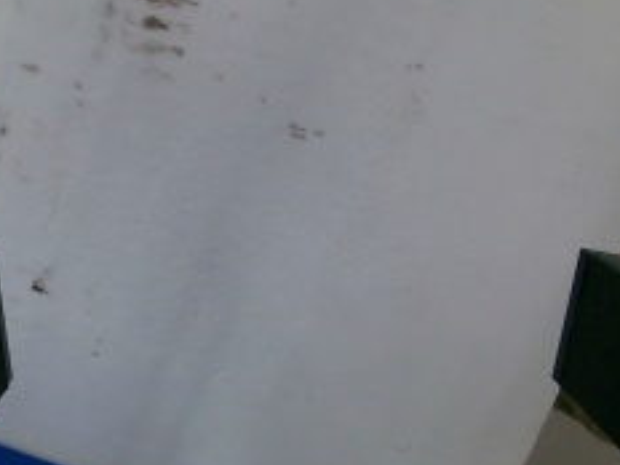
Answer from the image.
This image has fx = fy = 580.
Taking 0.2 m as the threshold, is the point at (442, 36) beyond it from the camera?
Yep.

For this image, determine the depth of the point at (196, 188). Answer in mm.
I'd say 271 mm.

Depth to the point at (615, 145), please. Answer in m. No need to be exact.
I'd say 0.29 m.

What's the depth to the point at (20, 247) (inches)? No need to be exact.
10 in from the camera.

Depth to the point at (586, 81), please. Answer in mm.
283 mm.

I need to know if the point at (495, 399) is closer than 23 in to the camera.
Yep.

